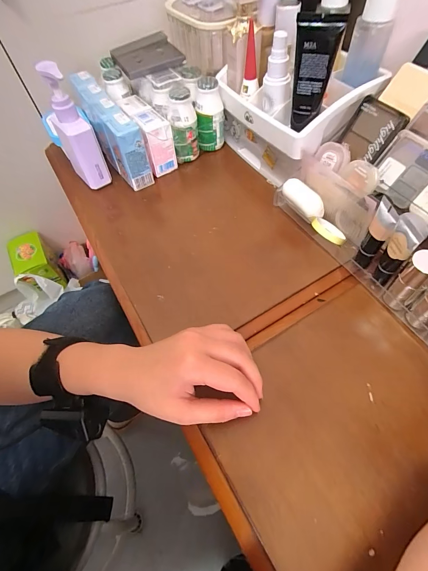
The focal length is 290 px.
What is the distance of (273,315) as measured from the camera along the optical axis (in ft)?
1.034

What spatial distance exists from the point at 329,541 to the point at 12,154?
870 mm

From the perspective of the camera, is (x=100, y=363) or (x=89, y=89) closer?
(x=100, y=363)

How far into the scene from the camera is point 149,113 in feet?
1.351

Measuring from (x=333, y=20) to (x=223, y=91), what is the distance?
0.174 metres

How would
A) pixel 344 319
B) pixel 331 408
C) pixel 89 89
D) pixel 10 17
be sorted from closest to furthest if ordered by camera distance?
pixel 331 408 < pixel 344 319 < pixel 89 89 < pixel 10 17

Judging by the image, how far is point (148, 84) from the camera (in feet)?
1.424

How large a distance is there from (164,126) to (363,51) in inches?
10.00

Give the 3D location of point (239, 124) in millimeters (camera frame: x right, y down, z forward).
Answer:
(37, -235, 429)

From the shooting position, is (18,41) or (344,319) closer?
(344,319)

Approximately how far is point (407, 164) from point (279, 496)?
34.0 centimetres

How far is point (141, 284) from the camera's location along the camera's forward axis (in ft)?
1.133

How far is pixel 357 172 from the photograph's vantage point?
32.5 cm

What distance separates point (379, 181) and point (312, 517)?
12.80 inches

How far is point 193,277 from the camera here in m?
0.344

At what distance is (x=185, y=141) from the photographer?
1.423ft

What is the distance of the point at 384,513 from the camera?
0.221m

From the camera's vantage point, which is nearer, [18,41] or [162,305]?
[162,305]

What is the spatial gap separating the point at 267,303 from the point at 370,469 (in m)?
0.167

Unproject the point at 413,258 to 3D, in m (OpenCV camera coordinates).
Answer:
(0.174, -0.024, 0.257)

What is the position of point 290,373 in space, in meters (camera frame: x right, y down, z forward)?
(0.072, 0.083, 0.276)

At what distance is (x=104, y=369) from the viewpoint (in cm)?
26.0

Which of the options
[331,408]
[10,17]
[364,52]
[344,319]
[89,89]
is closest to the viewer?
[331,408]
